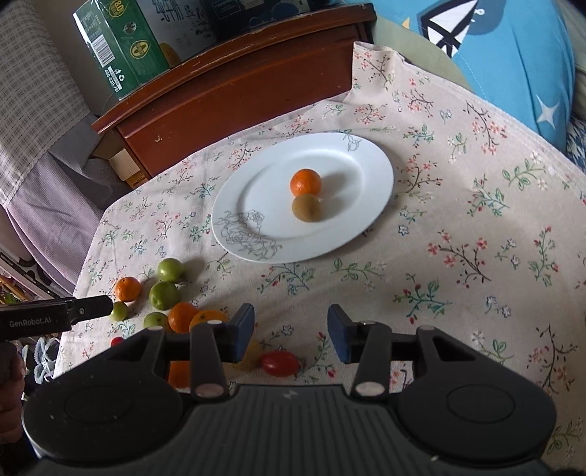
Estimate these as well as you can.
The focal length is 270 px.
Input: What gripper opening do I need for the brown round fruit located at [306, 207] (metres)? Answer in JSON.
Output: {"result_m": 0.027}
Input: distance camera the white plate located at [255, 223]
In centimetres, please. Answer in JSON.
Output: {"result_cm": 28.8}
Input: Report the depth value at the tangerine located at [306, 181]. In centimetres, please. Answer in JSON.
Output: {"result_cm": 26.5}
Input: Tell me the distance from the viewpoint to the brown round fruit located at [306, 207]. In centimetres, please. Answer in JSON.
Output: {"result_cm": 25.0}
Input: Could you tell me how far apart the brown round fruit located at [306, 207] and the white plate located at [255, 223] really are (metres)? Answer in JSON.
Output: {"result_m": 0.066}
